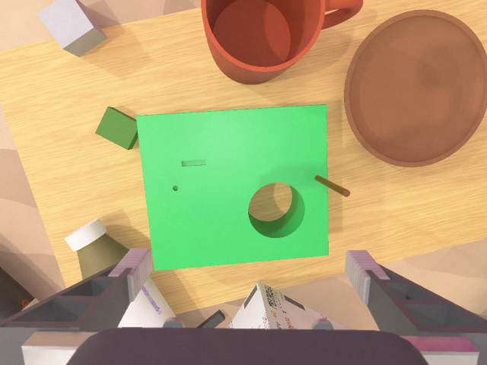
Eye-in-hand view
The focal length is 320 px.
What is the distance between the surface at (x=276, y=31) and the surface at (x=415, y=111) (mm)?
145
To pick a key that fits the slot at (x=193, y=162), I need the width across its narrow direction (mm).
4
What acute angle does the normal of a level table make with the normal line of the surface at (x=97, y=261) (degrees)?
25
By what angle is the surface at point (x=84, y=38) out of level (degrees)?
89
